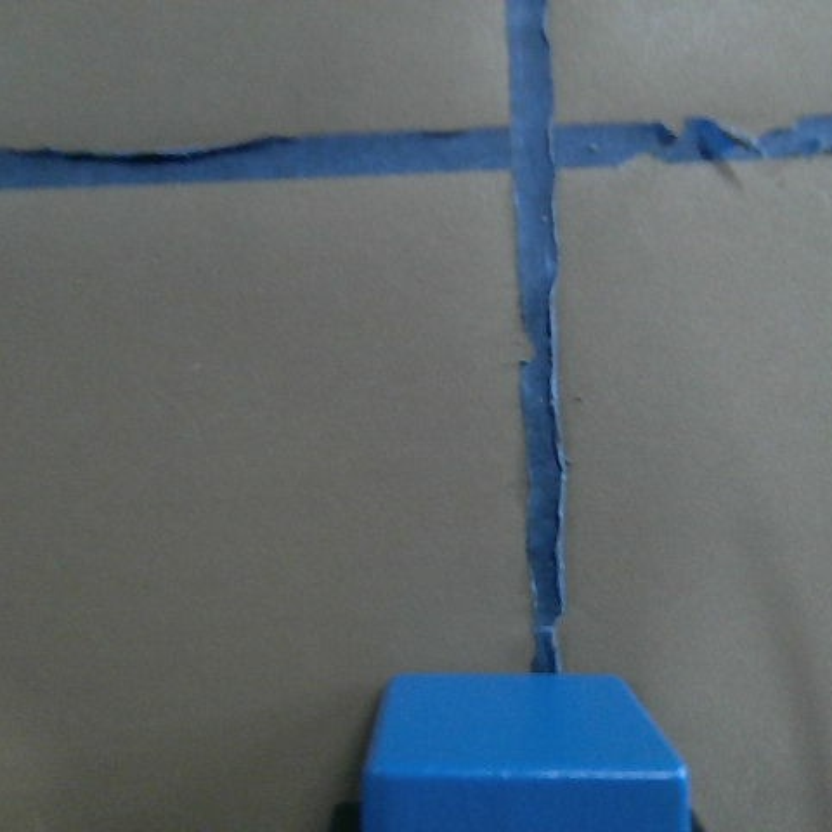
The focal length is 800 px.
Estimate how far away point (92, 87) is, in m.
0.177
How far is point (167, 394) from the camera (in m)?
0.174
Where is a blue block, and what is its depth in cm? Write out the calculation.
Pixel: (536, 753)
Endpoints: (370, 753), (675, 753)
Size in the image = 675 − 370 = 305 px
Physical size ≈ 4.8 cm
Distance = focal length × physical size ÷ size in the image = 800 × 4.8 ÷ 305 = 12.6 cm
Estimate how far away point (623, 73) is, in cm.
17.7
